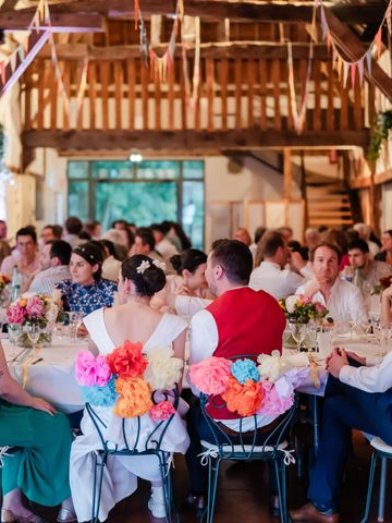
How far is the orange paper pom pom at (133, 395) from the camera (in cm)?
365.2
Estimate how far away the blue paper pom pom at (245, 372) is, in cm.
369.3
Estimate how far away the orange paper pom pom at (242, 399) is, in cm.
368.8
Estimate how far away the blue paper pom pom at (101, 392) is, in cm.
369.7
